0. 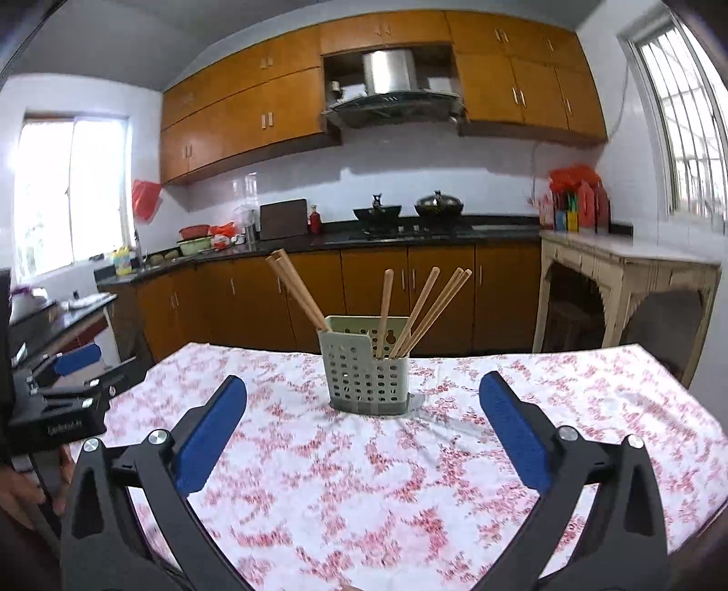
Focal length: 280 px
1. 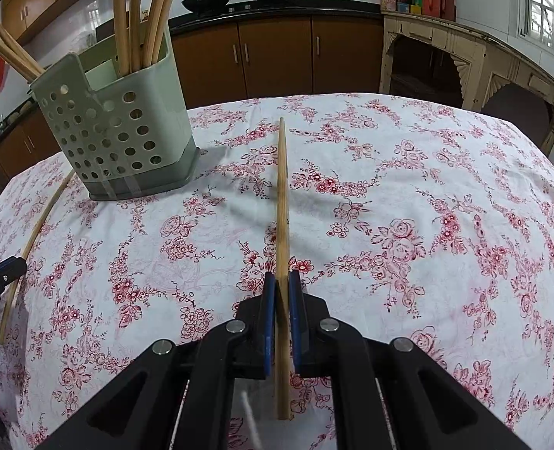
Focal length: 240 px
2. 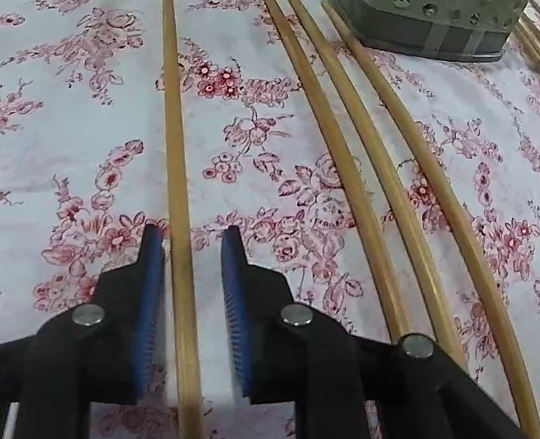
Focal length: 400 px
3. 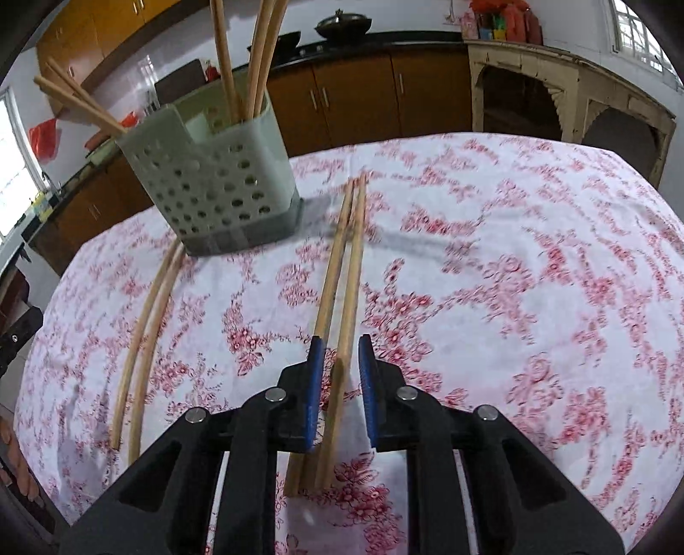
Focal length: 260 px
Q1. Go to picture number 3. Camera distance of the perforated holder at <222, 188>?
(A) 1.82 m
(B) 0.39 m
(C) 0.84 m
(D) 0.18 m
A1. D

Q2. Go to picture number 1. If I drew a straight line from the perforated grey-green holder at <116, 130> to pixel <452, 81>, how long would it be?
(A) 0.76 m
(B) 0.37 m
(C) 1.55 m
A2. C

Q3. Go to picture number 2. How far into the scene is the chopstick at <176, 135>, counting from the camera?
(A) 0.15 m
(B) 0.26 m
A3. A

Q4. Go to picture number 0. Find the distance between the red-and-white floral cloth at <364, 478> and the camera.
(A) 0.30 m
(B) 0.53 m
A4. A

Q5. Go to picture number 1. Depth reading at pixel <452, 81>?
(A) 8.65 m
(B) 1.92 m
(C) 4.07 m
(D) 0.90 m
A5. D

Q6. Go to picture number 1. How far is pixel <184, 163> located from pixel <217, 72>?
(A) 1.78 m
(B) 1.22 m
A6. B

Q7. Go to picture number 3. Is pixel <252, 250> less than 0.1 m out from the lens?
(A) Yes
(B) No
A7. B

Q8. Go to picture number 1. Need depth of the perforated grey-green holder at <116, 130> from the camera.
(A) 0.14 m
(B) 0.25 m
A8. A

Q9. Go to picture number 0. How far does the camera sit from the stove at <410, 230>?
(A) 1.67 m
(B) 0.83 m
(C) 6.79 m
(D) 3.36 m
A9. A

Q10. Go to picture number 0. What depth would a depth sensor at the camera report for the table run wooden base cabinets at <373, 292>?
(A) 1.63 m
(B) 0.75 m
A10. A

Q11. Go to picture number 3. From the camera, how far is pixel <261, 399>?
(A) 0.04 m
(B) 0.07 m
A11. B

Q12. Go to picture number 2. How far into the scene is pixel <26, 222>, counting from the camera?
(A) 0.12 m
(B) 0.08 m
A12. A

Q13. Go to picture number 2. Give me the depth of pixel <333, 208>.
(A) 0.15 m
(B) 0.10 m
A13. A

